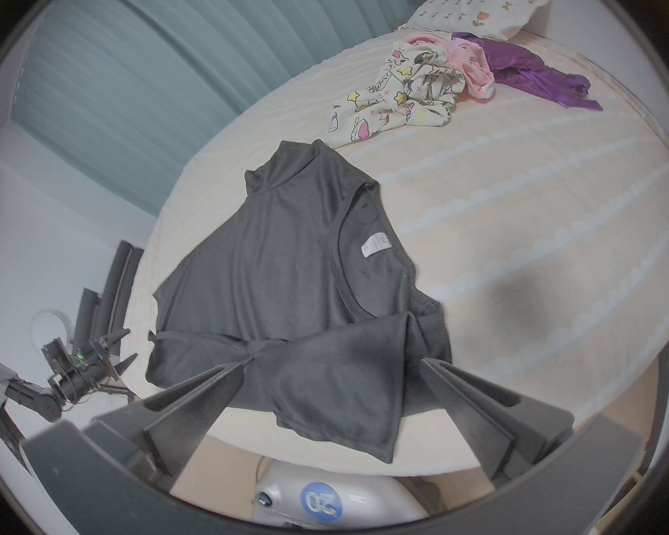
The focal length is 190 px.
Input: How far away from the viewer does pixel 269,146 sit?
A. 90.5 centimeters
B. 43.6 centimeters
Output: B.
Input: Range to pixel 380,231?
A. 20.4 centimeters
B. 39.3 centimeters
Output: A.
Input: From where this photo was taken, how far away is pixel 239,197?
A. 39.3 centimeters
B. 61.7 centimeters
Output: A.
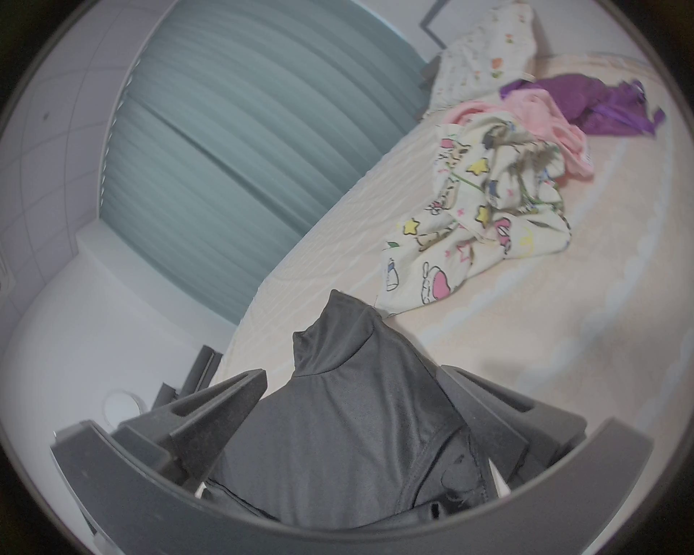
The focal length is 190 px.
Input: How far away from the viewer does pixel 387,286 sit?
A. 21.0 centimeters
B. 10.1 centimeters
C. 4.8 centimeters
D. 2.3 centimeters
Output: A.
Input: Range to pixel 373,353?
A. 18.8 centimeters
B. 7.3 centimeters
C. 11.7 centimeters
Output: A.
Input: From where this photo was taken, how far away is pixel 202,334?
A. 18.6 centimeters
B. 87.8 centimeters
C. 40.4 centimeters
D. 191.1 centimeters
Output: D.
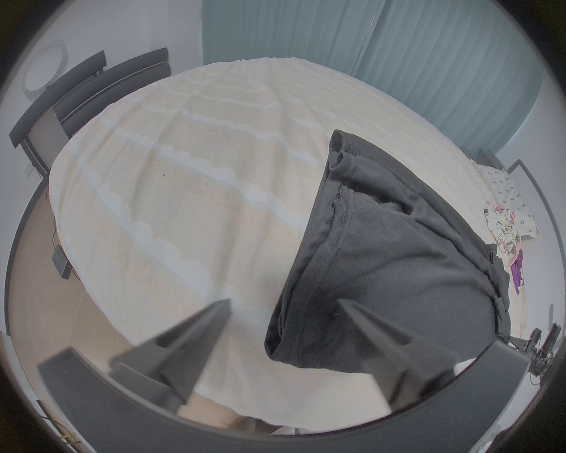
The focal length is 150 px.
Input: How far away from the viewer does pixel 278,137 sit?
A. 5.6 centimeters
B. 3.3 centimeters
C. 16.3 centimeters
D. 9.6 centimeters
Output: C.
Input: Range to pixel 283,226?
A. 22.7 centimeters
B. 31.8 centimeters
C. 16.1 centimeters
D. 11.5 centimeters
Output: D.
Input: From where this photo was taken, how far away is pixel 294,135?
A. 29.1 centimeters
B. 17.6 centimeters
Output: B.
